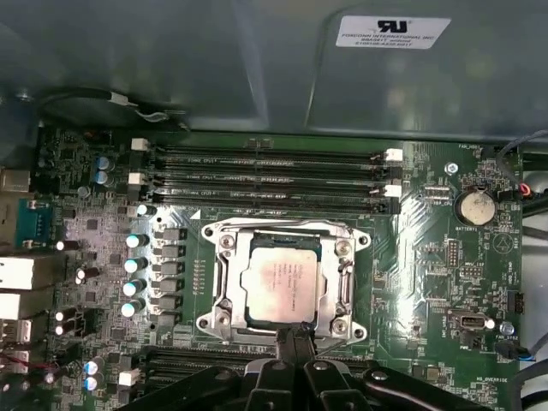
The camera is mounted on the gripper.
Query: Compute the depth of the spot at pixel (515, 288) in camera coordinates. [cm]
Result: Around 20.4 cm.
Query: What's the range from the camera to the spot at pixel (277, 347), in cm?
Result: Around 14.0 cm.
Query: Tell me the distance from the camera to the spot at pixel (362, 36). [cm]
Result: Around 10.5 cm.
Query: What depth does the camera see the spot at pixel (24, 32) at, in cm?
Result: Around 11.5 cm.
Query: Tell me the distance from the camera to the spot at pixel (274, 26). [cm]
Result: Around 10.3 cm.
